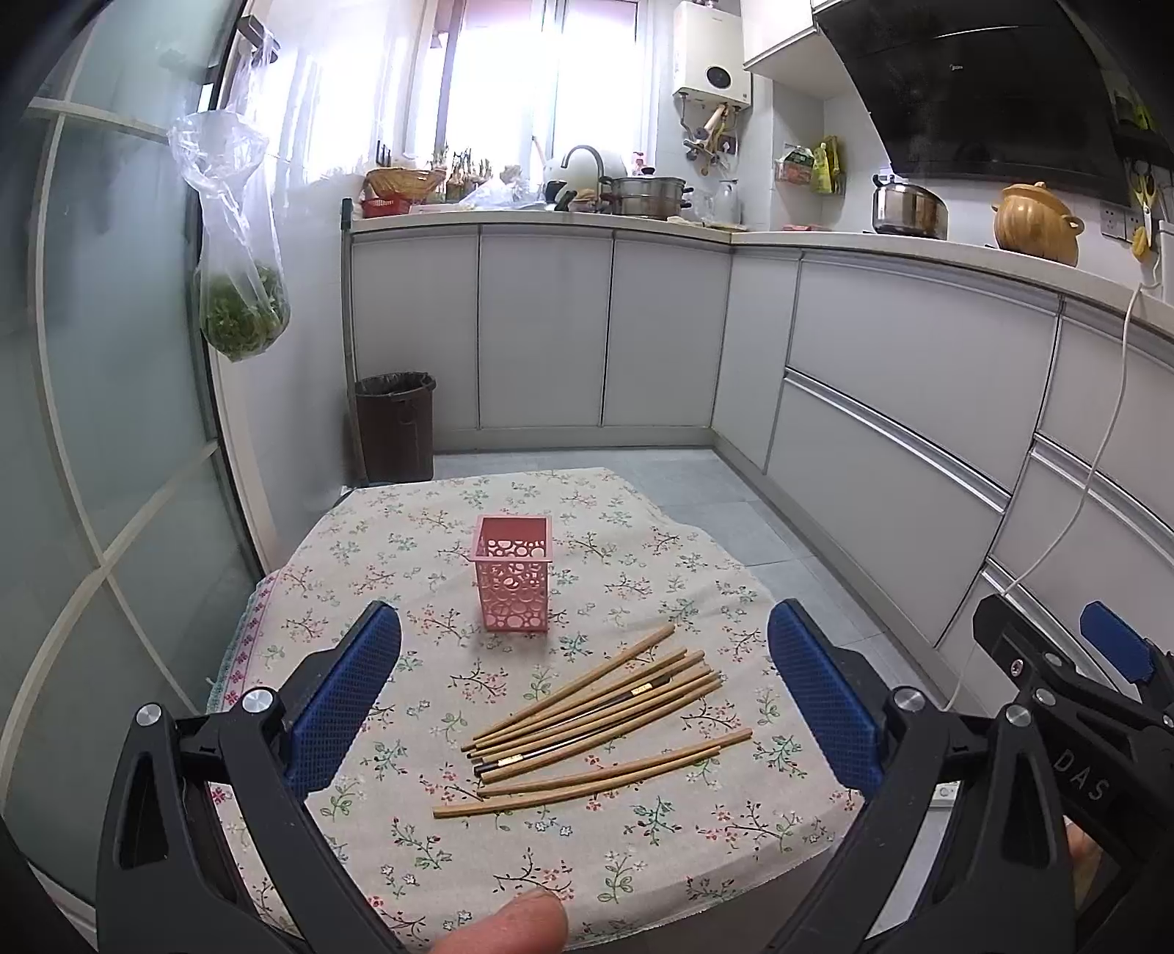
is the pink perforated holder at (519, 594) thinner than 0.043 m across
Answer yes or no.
no
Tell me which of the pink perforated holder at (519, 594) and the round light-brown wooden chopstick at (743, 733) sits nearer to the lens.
That's the round light-brown wooden chopstick.
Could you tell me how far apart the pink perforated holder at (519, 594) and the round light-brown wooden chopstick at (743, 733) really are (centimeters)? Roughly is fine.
The distance is about 25 cm.
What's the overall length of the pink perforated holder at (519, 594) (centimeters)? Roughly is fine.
Roughly 12 cm at its longest.
